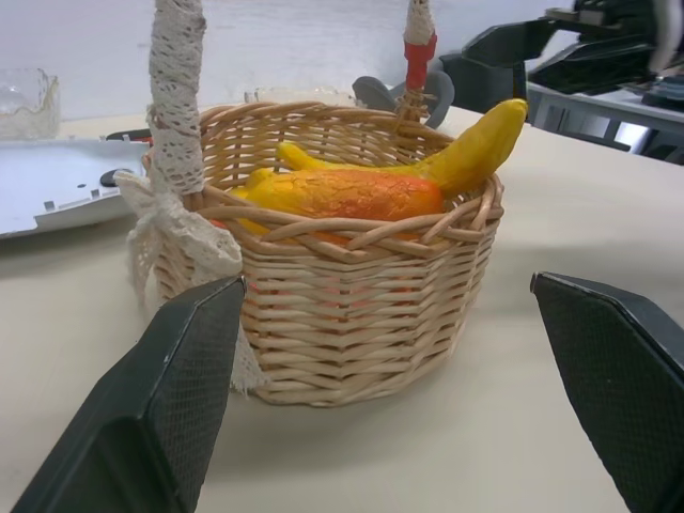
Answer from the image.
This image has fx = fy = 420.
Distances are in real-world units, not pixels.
line length the point at (291,296) to the point at (442,229): 6.6cm.
range delta the point at (649,80) minus the point at (291,296): 7.7cm.
the point at (217,372) vs the point at (288,40) nearer: The point at (217,372).
Distance (the point at (288,40), the point at (664,476)): 82.8cm.
